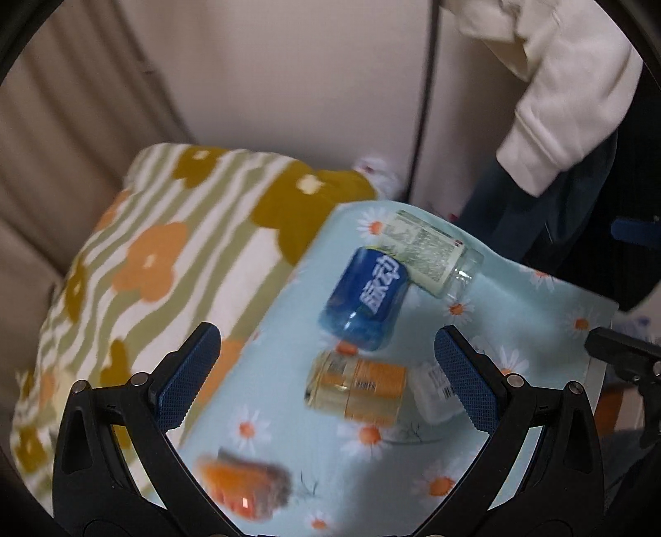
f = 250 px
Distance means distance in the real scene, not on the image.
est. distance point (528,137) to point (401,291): 19 centimetres
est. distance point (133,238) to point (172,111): 71 centimetres
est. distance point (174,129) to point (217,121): 34 centimetres
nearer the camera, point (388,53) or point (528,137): point (528,137)
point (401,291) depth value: 23 centimetres
